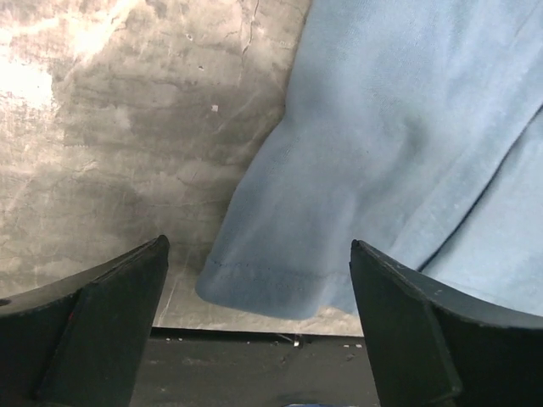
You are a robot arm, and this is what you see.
please estimate depth for pixel (x=418, y=22)
(in m) Just the number. Answer: 0.136
please estimate depth for pixel (x=205, y=216)
(in m) Just the number. Answer: 0.151
please estimate depth for pixel (x=484, y=97)
(in m) Just the number. Answer: 0.164
